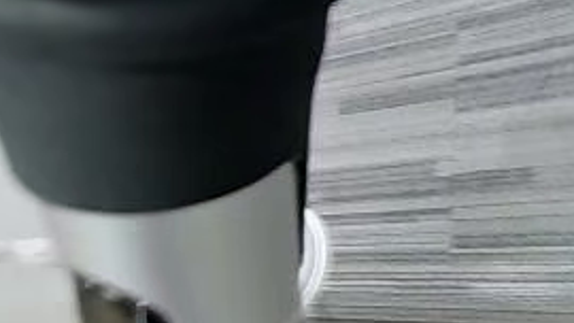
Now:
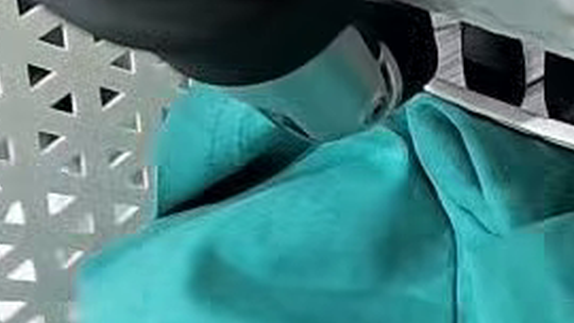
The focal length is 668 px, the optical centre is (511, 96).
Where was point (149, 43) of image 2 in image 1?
on the gripper
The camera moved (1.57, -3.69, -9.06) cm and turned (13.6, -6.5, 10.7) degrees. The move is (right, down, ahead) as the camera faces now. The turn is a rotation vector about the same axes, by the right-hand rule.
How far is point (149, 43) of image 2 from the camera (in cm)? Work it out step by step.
In image 1: it moves with the camera, so can't triangulate
Estimated depth ≈ 7.2 cm
